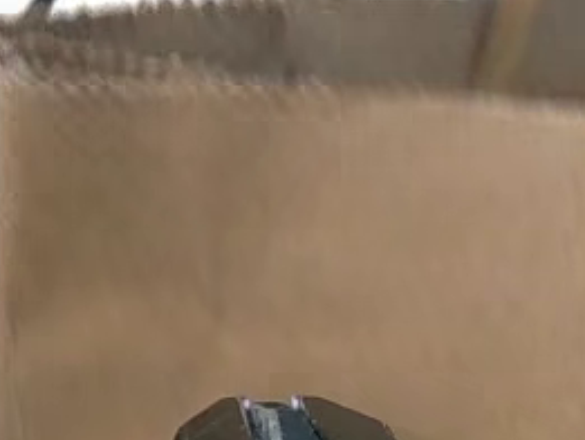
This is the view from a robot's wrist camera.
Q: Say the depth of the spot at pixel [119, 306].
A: about 96 millimetres
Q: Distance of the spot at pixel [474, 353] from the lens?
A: about 91 millimetres
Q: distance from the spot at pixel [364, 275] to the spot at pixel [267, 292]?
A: about 10 millimetres
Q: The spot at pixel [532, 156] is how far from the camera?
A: about 89 millimetres
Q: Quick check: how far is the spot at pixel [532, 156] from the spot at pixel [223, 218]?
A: about 31 millimetres
